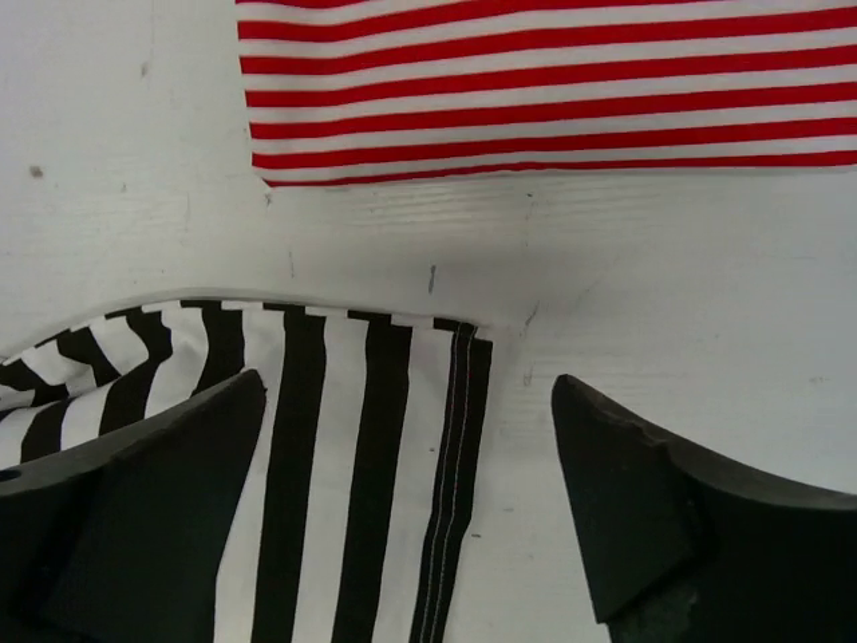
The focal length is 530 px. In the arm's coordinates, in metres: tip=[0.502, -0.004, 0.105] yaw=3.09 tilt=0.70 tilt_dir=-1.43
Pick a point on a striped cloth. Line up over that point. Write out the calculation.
Striped cloth: pixel (370, 90)
Going straight down, the gripper lands at: (444, 329)
Offset right in the image ~ -0.020 m
Offset up in the image ~ 0.088 m
Image right, in the arm's axes = (cos(yaw), sin(yaw)) = (cos(3.09), sin(3.09)) = (-0.999, 0.052)
Image up, in the arm's axes = (-sin(yaw), cos(yaw)) = (-0.052, -0.999)
Move = offset right * image right + offset up * image up = -0.020 * (-0.999, 0.052) + 0.088 * (-0.052, -0.999) = (0.015, -0.089) m
Target = tip + move = (0.502, -0.004) + (0.015, -0.089) = (0.517, -0.093) m
Distance to move = sqrt(0.015**2 + (-0.089)**2) = 0.090 m
Lined up before moving (within 0.02 m)? 0.090 >= 0.02, so no
